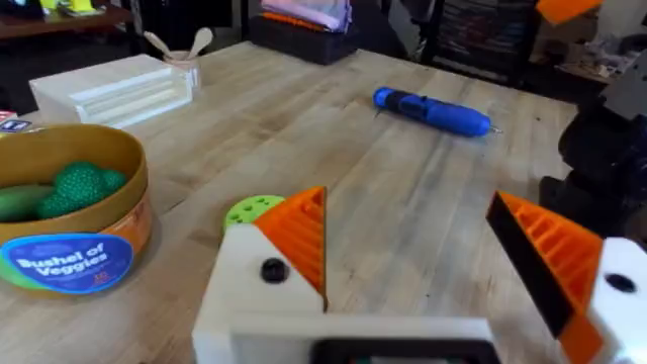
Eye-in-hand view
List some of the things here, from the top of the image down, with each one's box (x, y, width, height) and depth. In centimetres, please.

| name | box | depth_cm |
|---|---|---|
| black office chair | [421, 0, 120, 87] | 159.8 |
| black box | [250, 16, 108, 49] | 84.6 |
| wooden spoon | [186, 27, 27, 33] | 65.6 |
| wooden spoon | [144, 31, 32, 29] | 60.9 |
| small cup | [164, 51, 37, 40] | 65.4 |
| white wooden box | [30, 55, 162, 72] | 55.7 |
| blue electric screwdriver | [373, 87, 127, 49] | 61.6 |
| green toy vegetable | [36, 162, 91, 56] | 27.9 |
| green toy vegetable | [0, 184, 54, 38] | 29.5 |
| lime green disc | [223, 195, 62, 35] | 40.3 |

